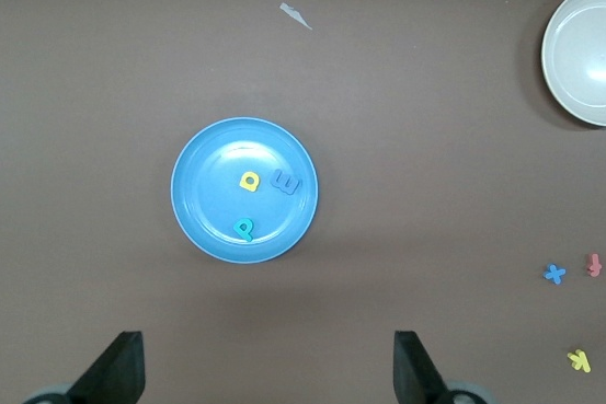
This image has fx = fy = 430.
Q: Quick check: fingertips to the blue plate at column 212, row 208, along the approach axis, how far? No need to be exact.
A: Around 42 centimetres to go.
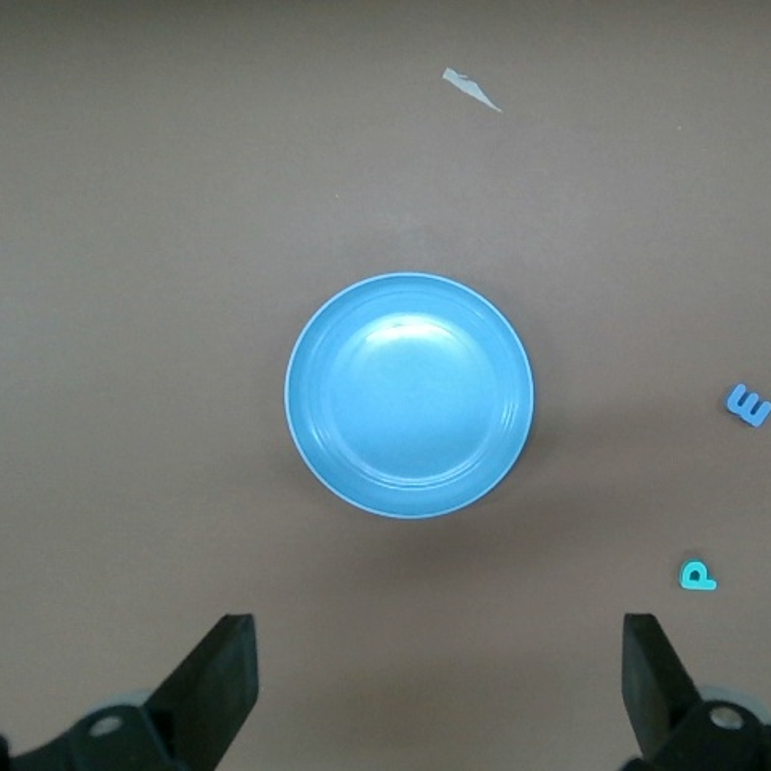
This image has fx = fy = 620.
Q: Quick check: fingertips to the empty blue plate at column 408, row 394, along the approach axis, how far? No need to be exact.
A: Around 35 centimetres to go.
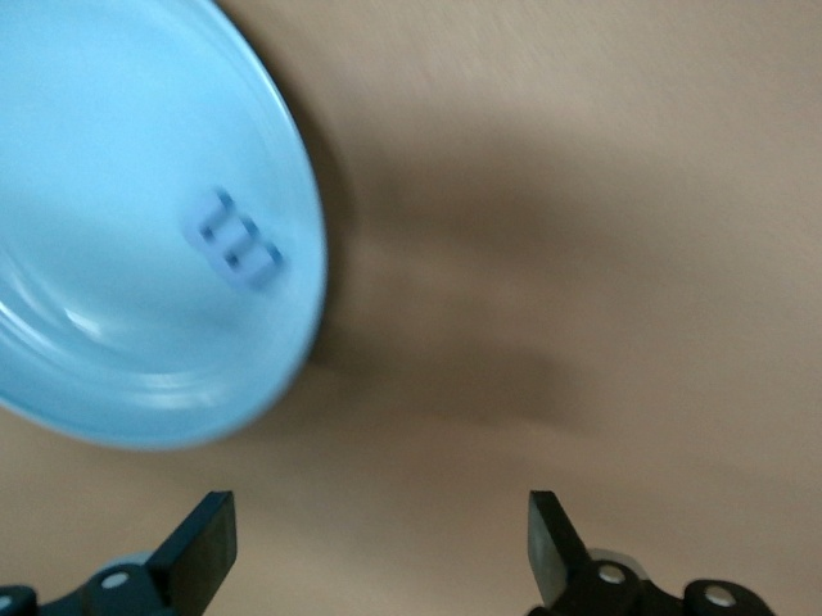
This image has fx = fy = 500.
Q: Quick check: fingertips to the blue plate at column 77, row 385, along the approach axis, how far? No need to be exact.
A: Around 6 centimetres to go.
